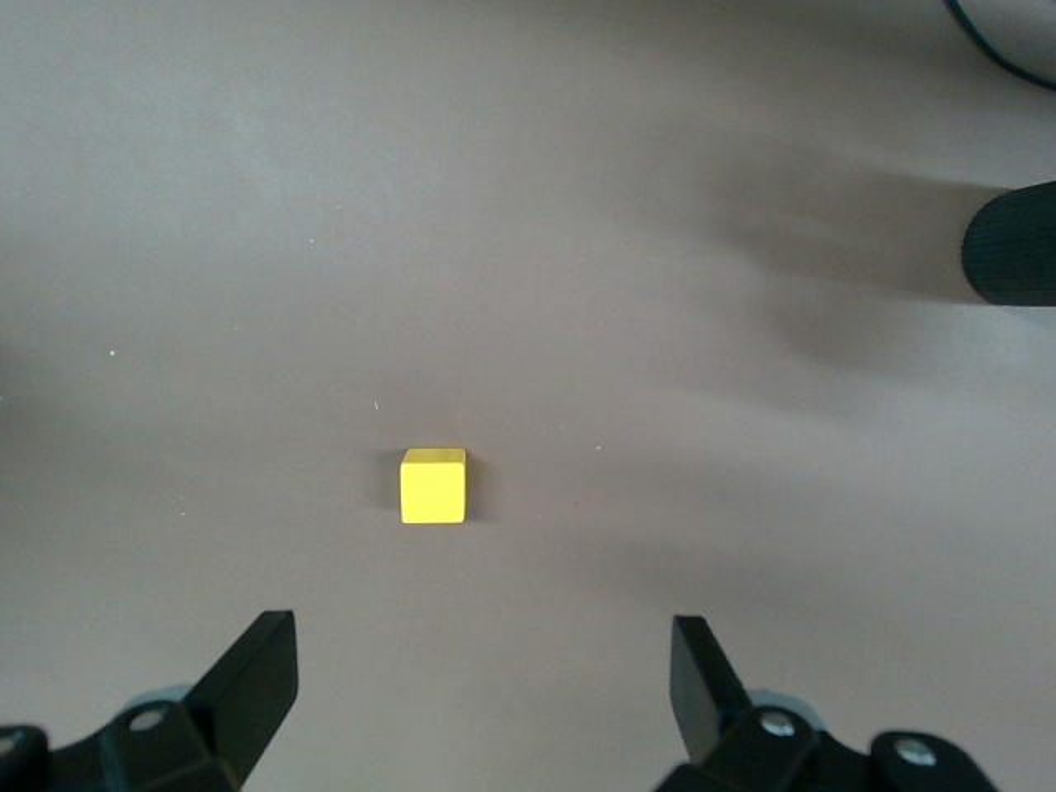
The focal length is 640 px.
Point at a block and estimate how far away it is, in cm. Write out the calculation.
Location: (434, 485)
Edge pixels: (433, 447), (433, 523)
Size in pixels = 523 − 447 = 76 px
Physical size ≈ 6.2 cm
Distance from the camera = focal length × physical size / size in pixels = 640 × 6.2 / 76 = 52.2 cm
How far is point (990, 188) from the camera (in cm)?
52.4
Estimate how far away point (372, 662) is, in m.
0.581
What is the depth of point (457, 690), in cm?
58.8
